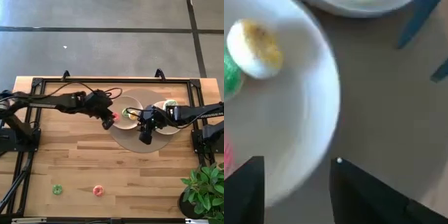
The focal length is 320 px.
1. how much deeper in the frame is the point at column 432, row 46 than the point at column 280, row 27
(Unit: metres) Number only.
0.099
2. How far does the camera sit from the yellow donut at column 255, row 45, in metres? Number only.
0.233
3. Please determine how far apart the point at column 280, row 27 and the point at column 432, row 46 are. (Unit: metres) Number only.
0.180
